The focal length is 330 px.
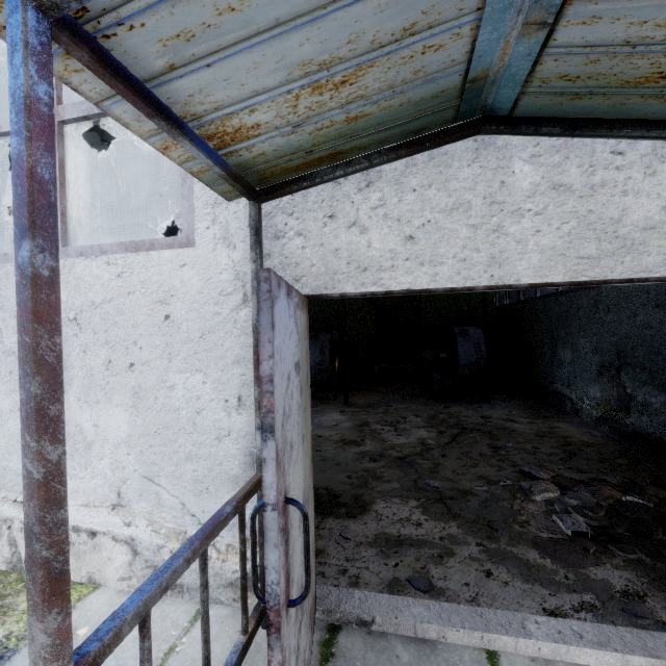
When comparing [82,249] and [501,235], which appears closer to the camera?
[501,235]

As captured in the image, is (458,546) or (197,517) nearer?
(197,517)

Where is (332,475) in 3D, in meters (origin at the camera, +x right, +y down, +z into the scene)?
(-0.01, 1.91, 4.48)

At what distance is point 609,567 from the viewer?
104 inches

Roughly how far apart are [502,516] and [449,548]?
850mm

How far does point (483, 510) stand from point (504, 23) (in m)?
3.92

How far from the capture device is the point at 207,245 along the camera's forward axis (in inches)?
98.0

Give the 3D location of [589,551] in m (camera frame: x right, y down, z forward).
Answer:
(2.16, 1.84, 2.80)

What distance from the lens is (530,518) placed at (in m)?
3.33

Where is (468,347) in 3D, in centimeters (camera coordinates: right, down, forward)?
(341, 35, 837)

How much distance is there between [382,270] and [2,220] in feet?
61.6

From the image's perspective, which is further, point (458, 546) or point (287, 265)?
point (458, 546)

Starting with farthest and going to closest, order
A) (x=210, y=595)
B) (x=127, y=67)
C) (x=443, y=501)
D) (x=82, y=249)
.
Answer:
(x=443, y=501) > (x=82, y=249) > (x=210, y=595) > (x=127, y=67)

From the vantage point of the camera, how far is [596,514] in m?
3.09

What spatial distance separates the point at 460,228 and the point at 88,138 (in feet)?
33.5

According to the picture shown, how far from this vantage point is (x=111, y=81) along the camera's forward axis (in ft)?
3.85

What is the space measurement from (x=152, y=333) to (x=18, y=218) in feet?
6.01

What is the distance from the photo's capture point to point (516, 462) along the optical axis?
473cm

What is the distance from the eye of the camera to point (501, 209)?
2062 mm

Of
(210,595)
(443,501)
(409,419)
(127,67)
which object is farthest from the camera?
(409,419)

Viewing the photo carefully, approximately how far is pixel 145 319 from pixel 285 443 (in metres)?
1.88

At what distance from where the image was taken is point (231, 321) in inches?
96.7

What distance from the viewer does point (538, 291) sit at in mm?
9000
